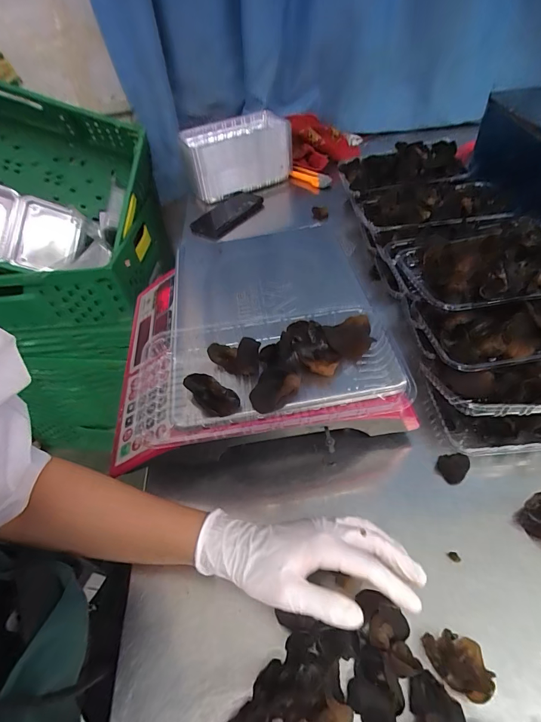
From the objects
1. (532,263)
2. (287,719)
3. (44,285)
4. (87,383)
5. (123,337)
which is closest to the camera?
(287,719)

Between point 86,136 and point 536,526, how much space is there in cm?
128.3

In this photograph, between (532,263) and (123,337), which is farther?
(123,337)

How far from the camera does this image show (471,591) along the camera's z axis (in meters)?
0.315

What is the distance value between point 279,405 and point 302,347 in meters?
0.065

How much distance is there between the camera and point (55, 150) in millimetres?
1071

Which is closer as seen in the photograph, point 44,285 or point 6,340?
point 6,340

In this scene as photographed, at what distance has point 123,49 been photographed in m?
1.005

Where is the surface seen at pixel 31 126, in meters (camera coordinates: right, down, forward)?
(-0.666, -0.653, 1.030)

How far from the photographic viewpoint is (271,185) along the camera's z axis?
3.042 feet

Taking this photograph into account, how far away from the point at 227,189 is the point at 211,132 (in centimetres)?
15.3

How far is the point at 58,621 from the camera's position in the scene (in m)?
0.237

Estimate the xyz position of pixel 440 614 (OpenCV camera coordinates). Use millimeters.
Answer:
(140, 207, 303)

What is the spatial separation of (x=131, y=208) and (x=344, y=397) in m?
0.885

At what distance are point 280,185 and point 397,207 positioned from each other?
418mm

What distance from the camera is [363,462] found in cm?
41.1

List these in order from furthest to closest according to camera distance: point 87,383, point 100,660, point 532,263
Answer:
point 87,383 > point 532,263 > point 100,660

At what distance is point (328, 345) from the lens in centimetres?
35.7

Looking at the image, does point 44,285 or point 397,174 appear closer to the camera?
point 397,174

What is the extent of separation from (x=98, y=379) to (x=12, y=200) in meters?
0.504

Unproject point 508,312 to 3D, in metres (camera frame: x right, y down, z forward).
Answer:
(0.253, -0.051, 0.393)

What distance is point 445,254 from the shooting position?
0.442m

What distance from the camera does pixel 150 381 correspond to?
0.443m
